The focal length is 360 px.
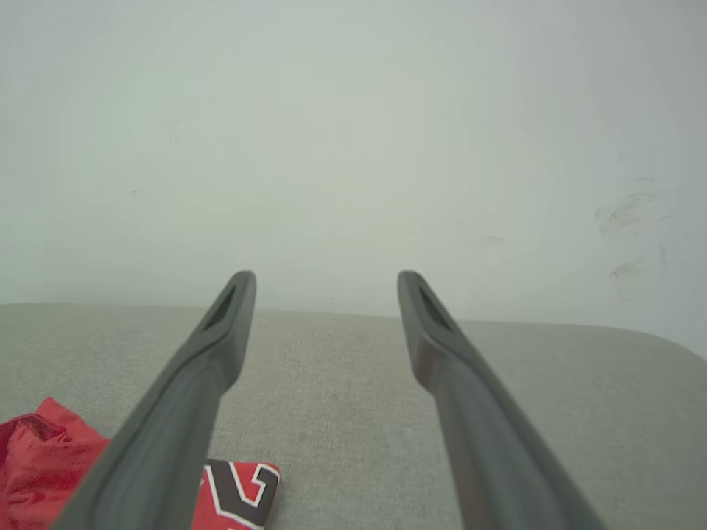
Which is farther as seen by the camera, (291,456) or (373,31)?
(373,31)

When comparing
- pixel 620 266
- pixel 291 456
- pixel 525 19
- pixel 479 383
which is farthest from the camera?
pixel 620 266

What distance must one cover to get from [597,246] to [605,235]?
0.02 metres

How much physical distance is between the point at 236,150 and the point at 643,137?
0.62 m

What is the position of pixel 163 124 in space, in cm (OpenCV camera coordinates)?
(-33.9, -25.3, 60.5)

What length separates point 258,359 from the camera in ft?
1.29

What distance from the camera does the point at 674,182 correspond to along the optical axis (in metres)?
0.55

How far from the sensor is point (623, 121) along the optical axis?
0.53 m

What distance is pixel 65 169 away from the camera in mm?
658

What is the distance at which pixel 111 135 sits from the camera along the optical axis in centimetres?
62.3

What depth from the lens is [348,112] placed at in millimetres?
567

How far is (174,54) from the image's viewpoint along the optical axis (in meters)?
0.57

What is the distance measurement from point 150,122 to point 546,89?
0.65 m

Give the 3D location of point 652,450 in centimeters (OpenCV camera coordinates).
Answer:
(23.3, 14.5, 28.8)

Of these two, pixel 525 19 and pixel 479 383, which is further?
pixel 525 19

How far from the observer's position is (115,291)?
738 mm

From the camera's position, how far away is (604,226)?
0.58 m

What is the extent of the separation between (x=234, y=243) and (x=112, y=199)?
0.877 ft

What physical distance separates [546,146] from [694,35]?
22.2 centimetres

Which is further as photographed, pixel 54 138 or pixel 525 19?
pixel 54 138

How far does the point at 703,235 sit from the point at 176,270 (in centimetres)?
90.6

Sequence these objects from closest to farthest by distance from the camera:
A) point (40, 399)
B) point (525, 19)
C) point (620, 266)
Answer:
point (40, 399), point (525, 19), point (620, 266)

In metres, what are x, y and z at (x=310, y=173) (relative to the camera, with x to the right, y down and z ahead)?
(-0.075, -0.158, 0.606)
